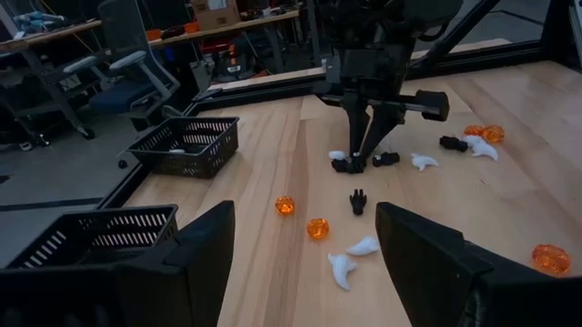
The physical width of the black slotted bin near 205,135 comes out to 168 mm.
The image puts the tiny orange pumpkin trinket near 284,203 at a depth of 349 mm.
The camera is separated from the black slotted bin near 205,135 by 516 mm.
